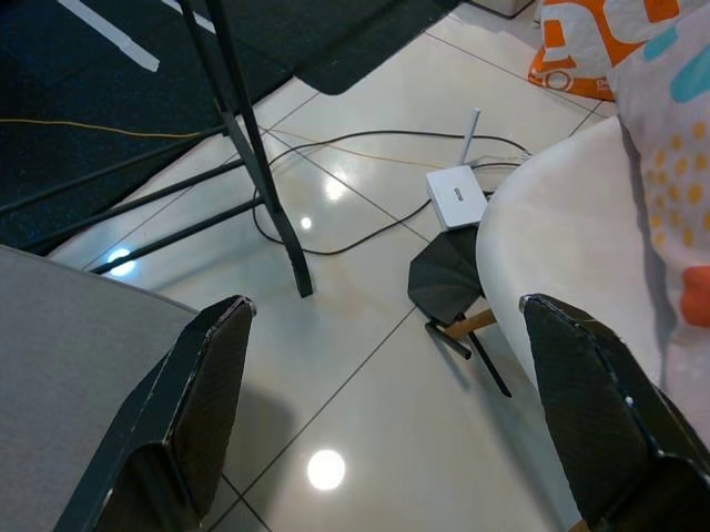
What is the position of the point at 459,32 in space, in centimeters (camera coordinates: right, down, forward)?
(29.2, -68.3, 131.0)

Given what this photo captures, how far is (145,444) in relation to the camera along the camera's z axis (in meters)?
0.066

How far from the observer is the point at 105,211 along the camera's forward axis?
0.973m

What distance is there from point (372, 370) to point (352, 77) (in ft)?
2.671

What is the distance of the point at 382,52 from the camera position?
1.273 metres

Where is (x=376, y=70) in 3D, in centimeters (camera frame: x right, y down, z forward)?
(4.6, -53.7, 123.3)

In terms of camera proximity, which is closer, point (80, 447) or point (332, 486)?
point (80, 447)

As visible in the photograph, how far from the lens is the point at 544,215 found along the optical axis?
1.587 feet

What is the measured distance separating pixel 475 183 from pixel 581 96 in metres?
0.437

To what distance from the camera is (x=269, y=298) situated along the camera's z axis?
87.8 cm

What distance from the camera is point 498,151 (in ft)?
3.461

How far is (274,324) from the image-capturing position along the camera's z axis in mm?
852

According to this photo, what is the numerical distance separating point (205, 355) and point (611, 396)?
0.071m

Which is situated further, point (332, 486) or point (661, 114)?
point (332, 486)

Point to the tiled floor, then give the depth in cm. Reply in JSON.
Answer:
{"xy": [366, 366], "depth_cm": 81.1}

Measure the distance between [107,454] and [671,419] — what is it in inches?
3.41

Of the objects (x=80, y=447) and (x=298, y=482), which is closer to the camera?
(x=80, y=447)

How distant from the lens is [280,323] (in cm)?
85.4
